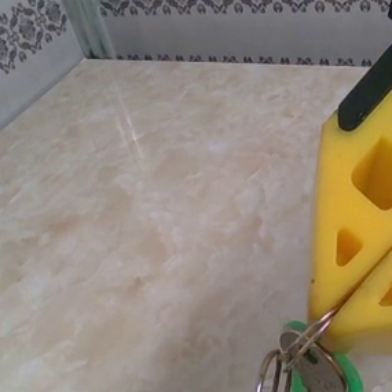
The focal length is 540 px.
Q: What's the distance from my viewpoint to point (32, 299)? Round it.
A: I'd estimate 48 cm.
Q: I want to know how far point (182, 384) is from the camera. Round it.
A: About 37 cm from the camera.
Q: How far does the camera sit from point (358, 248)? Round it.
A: Looks like 9 cm.
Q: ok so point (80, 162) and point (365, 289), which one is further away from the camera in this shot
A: point (80, 162)
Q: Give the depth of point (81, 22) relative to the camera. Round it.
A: Maybe 90 cm.
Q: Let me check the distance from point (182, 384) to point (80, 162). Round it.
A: I get 34 cm.
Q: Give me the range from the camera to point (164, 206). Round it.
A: Approximately 54 cm.
